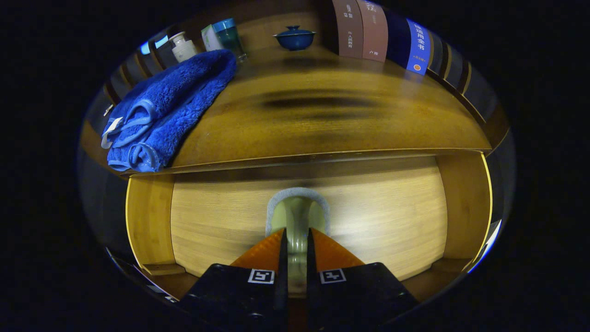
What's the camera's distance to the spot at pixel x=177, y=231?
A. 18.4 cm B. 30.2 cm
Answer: A
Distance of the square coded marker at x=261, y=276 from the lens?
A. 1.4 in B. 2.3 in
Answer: B
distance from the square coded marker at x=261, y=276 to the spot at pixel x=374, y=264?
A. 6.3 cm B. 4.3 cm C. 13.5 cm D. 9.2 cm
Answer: A
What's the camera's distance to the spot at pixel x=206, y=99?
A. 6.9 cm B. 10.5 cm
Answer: B
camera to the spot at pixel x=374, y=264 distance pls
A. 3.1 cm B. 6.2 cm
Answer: B
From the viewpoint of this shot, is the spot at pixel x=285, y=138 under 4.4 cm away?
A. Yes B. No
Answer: B
